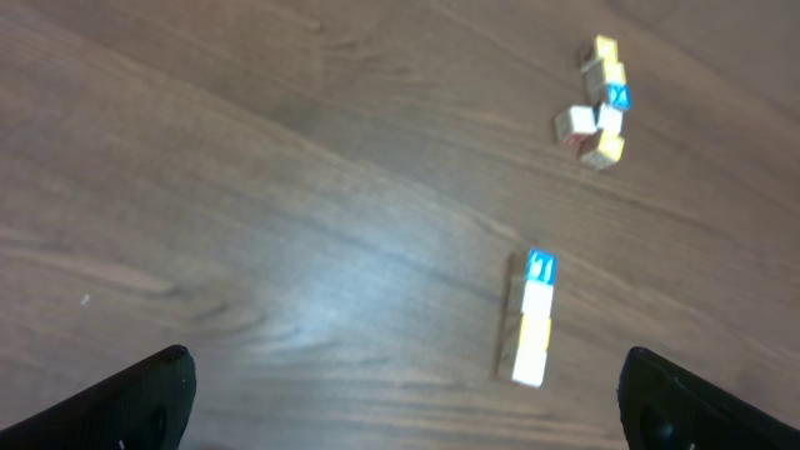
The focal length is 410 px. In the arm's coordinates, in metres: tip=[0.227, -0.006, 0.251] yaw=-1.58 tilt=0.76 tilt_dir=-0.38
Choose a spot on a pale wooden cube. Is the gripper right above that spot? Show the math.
Pale wooden cube: pixel (576, 126)
Where the gripper would land: (295, 338)
Gap right in the picture ≈ 0.281 m
Gap up in the picture ≈ 0.226 m
Picture right, in the arm's axes = (cos(yaw), sin(yaw)) = (cos(-1.58), sin(-1.58)) = (-0.009, -1.000)
Picture up, in the arm's axes = (-sin(yaw), cos(yaw)) = (1.000, -0.009)
Move = gap right * picture right + gap up * picture up = 0.281 * (-0.009, -1.000) + 0.226 * (1.000, -0.009) = (0.223, -0.283) m
Target = tip + move = (0.227, -0.006) + (0.223, -0.283) = (0.450, -0.289) m
Length of the move = sqrt(0.223^2 + (-0.283)^2) = 0.360 m
Lined up (within 0.02 m)? 0.360 >= 0.02, so no
